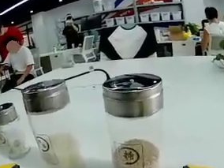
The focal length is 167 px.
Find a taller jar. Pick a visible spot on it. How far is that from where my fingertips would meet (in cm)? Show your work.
Where the fingertips would meet: at (114, 160), depth ≈ 12.8 cm
Taller jar: at (133, 131), depth ≈ 13.2 cm
Ahead = object depth - fingertip depth = 13.2 - 12.8 = 0.4 cm
Right of the fingertips ≈ 1.6 cm
Down from the fingertips ≈ -2.4 cm
Total distance = √(ahead² + right² + down²) = √(0.4² + 1.6² + (-2.4)²) = 2.9 cm
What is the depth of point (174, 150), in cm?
21.3
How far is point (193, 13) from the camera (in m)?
3.851
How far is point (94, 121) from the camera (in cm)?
34.1
